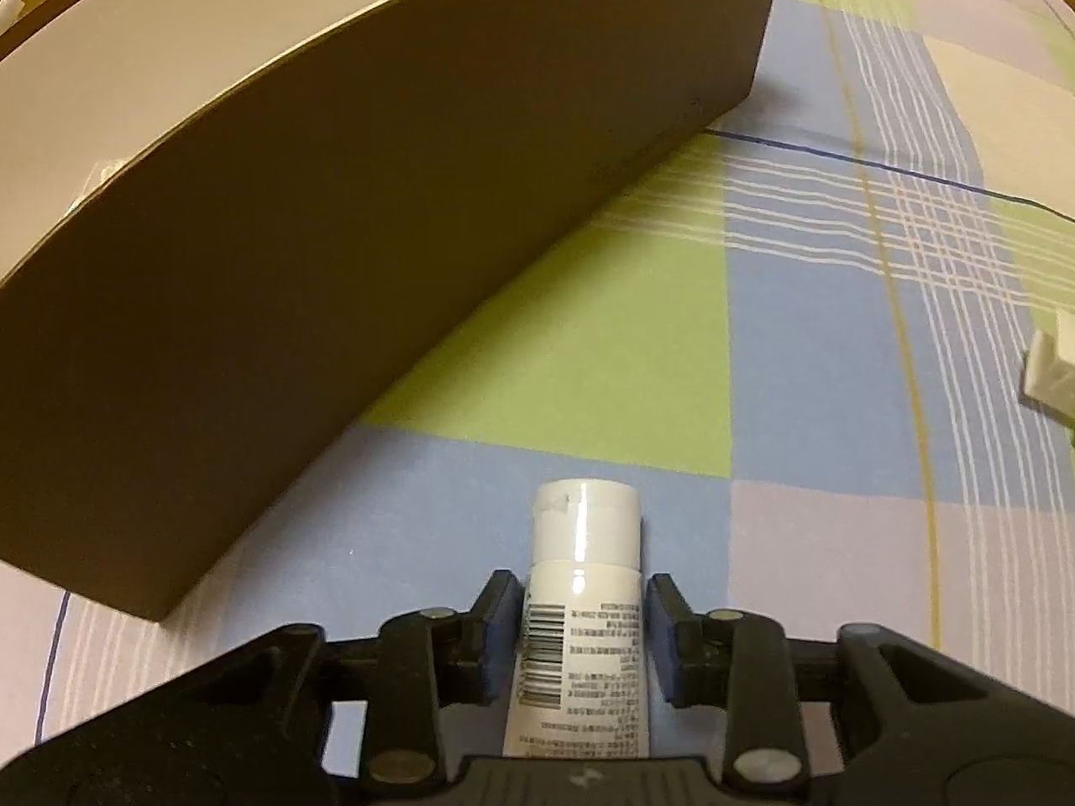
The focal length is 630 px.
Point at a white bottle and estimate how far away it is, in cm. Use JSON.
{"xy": [578, 693], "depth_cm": 12.2}
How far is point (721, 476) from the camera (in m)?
0.19
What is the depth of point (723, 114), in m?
0.27
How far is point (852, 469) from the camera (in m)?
0.19
